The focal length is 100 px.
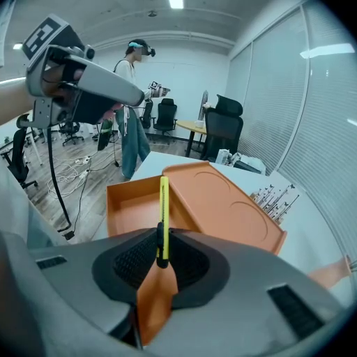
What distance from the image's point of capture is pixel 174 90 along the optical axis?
231.7 cm

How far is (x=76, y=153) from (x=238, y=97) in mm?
3545

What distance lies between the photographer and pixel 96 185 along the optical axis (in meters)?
1.159

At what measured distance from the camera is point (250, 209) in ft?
0.615

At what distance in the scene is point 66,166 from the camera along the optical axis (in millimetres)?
1292

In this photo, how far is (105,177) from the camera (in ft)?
4.328

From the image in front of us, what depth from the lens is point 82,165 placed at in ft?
4.688

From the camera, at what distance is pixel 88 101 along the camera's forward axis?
4.35 inches

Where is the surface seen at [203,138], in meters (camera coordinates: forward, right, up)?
(3.143, 0.785, 1.231)

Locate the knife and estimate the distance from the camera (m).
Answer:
[164, 208], 0.118 m

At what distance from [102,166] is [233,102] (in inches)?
80.81

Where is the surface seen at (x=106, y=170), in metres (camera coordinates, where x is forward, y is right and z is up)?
(1.448, -1.142, 0.129)

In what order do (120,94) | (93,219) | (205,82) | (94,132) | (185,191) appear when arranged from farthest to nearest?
(94,132) → (205,82) → (93,219) → (185,191) → (120,94)

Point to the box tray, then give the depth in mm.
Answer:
(136,205), 220 mm

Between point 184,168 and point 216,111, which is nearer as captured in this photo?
point 184,168

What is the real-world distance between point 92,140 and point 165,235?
11.642 ft

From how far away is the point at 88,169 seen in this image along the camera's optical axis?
54.14 inches

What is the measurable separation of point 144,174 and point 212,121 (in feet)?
2.952

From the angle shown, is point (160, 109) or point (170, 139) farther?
point (170, 139)
